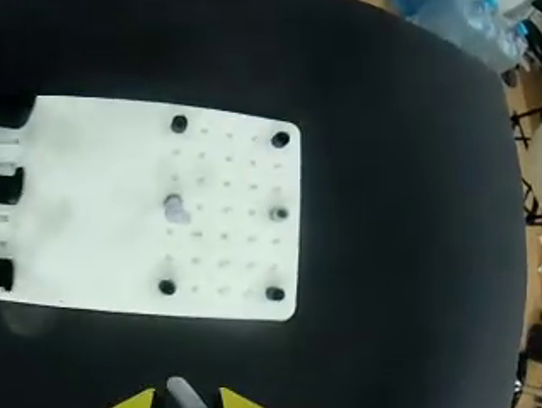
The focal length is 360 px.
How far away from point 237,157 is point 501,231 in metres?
0.355

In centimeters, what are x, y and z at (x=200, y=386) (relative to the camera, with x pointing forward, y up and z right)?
(23.9, -13.5, -4.9)

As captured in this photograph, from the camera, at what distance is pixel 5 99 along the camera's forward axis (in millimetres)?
195

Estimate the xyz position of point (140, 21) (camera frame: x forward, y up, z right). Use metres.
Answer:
(0.271, 0.164, -0.103)

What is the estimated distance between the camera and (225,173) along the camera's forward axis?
0.880ft

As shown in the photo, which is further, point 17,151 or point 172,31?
point 172,31

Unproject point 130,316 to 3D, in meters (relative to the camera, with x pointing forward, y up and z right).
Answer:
(0.230, -0.078, -0.098)

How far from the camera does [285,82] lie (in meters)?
0.307

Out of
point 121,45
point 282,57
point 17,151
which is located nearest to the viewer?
point 17,151

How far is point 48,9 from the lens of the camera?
0.244 meters

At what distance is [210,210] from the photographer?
25.9 centimetres

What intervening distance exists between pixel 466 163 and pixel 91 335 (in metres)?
0.422

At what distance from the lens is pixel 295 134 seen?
0.296 m

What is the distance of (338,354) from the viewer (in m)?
0.284

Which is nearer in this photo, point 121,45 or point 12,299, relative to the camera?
point 12,299

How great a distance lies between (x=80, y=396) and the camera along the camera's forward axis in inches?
8.11

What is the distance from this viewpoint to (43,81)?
0.767 ft

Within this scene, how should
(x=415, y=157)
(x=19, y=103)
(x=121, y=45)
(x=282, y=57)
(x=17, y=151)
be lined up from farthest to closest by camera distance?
1. (x=415, y=157)
2. (x=282, y=57)
3. (x=121, y=45)
4. (x=17, y=151)
5. (x=19, y=103)

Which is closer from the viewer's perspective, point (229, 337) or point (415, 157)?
point (229, 337)

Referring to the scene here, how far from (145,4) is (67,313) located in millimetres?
269

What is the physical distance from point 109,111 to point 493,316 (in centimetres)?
46.3

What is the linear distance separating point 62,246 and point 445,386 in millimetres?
397

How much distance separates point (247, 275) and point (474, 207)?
291 mm
